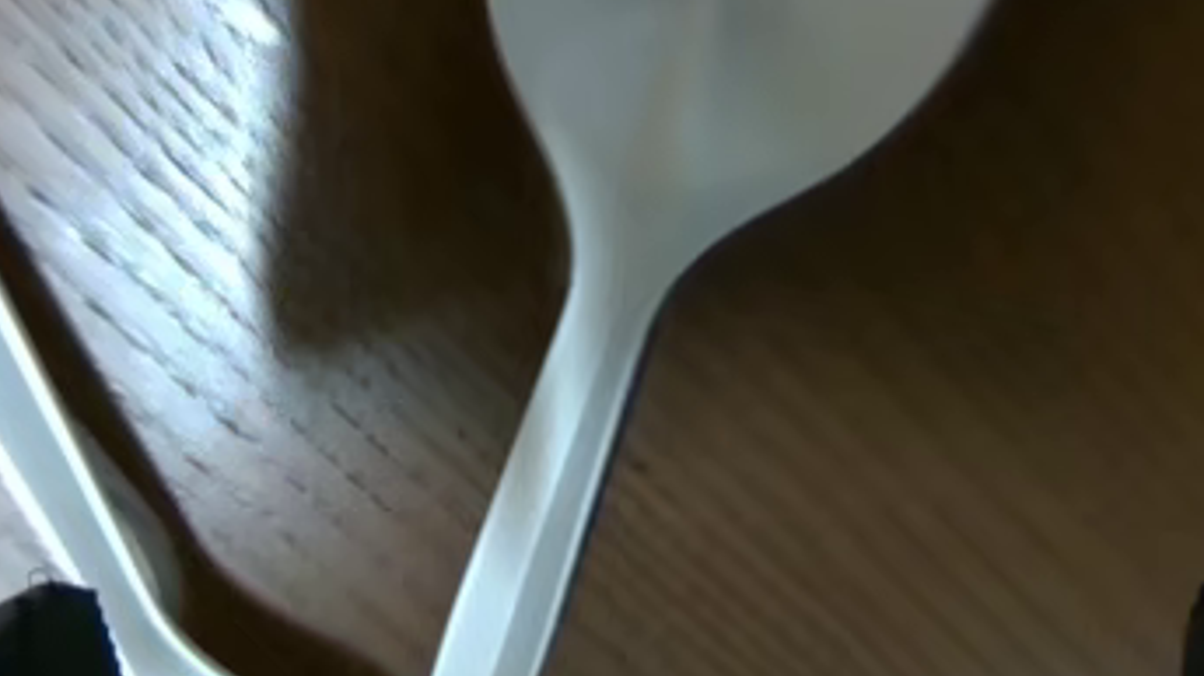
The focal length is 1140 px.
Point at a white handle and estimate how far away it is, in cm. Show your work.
Location: (498, 635)
Edges: (475, 555), (564, 586)
Apparent span = √((564 - 475)² + (586 - 555)²) = 94 px
Physical span ≈ 1.0 cm
Distance = focal length × physical span / apparent span = 1140 × 1.0 / 94 = 12.1 cm
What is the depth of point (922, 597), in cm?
12.7
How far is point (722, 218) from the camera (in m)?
0.105
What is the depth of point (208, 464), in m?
0.121
